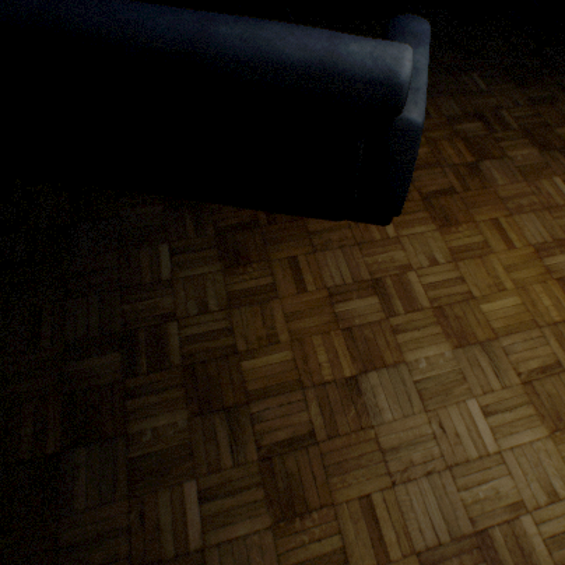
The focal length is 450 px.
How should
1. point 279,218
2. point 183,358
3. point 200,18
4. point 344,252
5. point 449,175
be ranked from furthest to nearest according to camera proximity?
1. point 449,175
2. point 279,218
3. point 344,252
4. point 183,358
5. point 200,18

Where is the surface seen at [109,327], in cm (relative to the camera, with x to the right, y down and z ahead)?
(-80, 22, 227)

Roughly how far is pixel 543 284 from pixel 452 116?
1.52m

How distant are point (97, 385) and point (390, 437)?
1.30 m

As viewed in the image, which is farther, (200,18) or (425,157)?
(425,157)

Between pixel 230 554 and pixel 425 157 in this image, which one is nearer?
pixel 230 554

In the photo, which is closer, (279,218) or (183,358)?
(183,358)

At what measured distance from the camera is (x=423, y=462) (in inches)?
71.4

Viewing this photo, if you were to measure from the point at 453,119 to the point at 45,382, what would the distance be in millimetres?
2971

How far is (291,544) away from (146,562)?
0.52 meters

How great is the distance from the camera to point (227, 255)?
249cm

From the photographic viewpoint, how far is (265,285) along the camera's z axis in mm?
2365

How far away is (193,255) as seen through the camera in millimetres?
2499

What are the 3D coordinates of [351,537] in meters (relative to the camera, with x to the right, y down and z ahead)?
(0.27, 0.98, 1.68)

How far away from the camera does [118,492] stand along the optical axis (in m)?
1.84

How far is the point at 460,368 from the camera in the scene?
6.69 feet

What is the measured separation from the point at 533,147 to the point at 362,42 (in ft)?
6.01

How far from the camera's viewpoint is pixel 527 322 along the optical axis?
2.16m

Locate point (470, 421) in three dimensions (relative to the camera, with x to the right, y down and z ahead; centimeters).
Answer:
(84, 62, 189)

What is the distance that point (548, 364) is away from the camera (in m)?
2.02

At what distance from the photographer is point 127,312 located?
2311 mm

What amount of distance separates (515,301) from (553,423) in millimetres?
653

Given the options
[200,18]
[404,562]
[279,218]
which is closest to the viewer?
[404,562]
